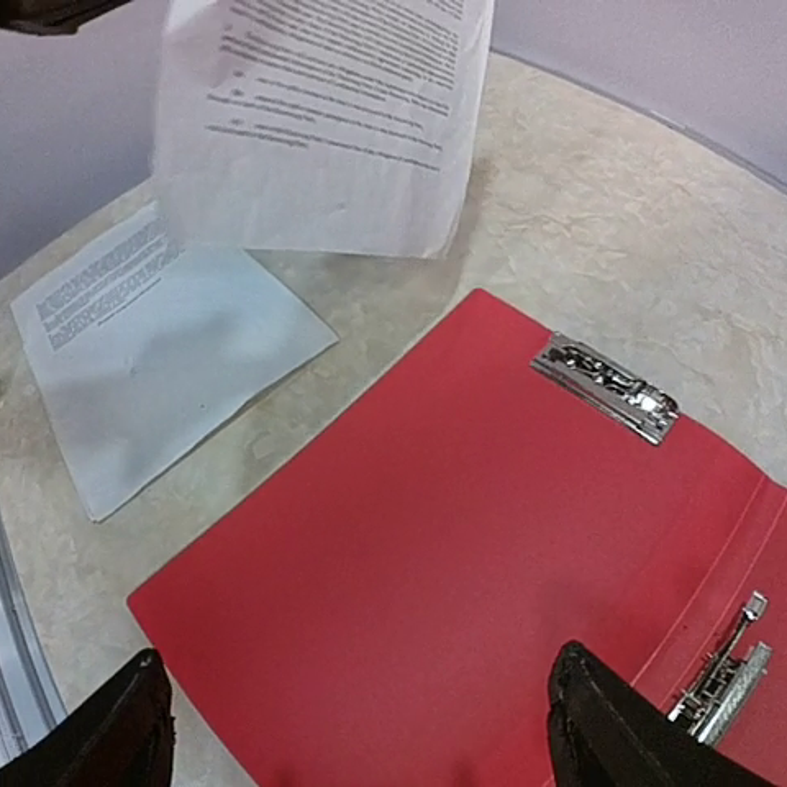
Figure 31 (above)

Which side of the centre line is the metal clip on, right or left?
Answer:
right
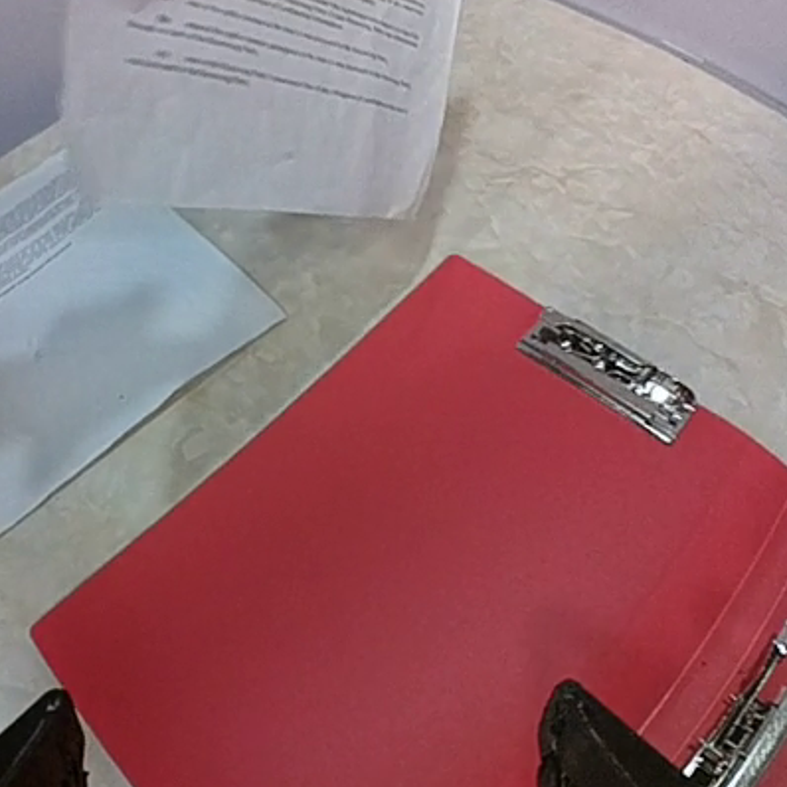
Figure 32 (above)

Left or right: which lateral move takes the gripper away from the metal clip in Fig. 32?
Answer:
left
